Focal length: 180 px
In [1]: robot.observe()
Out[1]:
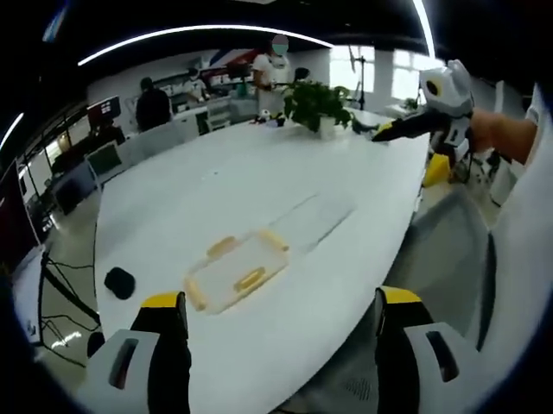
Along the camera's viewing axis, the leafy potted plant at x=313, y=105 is 73.0 cm out.
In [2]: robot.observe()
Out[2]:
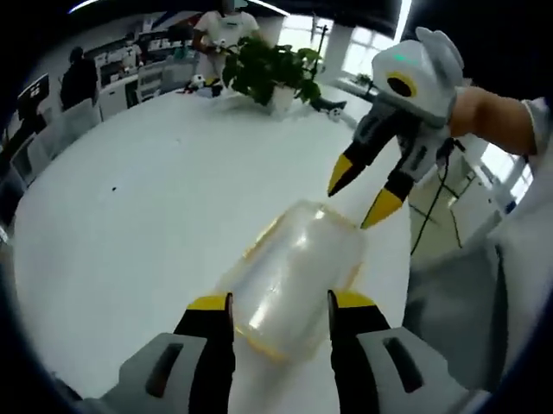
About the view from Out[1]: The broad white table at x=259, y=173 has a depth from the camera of 59.3 cm.
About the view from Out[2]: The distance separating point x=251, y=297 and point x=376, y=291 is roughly 19.1 cm.
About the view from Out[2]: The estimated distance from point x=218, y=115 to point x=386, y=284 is 65.5 cm.
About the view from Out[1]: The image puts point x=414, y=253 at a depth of 32.9 cm.
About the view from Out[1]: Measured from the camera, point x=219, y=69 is 368.7 cm away.
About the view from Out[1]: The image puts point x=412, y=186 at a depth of 50.7 cm.
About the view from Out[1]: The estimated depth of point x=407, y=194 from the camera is 47.3 cm.
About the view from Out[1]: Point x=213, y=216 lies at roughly 43.4 cm from the camera.
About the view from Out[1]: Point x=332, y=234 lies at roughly 37.3 cm from the camera.
